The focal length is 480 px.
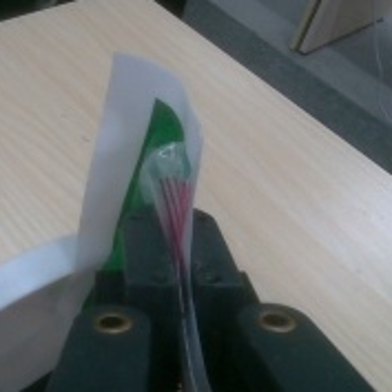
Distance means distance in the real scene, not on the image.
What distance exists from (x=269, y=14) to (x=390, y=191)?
5.765 feet

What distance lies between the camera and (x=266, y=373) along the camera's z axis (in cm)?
6.2

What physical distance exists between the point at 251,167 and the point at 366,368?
179mm

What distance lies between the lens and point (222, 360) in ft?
0.257

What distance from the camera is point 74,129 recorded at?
40.2cm

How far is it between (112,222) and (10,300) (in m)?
0.030

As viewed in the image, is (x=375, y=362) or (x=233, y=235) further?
(x=233, y=235)

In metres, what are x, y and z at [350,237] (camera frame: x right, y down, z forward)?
(0.119, 0.033, 0.400)

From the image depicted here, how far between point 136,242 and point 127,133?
35mm

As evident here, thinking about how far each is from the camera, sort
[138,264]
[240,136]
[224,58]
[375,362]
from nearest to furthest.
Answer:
1. [138,264]
2. [375,362]
3. [240,136]
4. [224,58]

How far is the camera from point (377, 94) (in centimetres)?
184.2

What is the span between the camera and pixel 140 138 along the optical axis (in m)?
0.116

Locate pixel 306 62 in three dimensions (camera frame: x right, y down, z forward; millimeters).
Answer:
(394, -487, 1868)

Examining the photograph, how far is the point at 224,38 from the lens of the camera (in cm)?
186.1

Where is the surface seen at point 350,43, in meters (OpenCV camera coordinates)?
(0.597, -0.602, 2.035)

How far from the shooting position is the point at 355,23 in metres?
2.018

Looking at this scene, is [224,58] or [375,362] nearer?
[375,362]

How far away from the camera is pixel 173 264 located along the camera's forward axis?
8.6 centimetres

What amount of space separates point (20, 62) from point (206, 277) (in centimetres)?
42.3

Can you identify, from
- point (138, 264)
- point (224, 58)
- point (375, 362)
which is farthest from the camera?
point (224, 58)

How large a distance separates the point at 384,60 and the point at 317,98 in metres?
0.449

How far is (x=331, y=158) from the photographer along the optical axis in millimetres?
458

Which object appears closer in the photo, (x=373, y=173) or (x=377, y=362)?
(x=377, y=362)
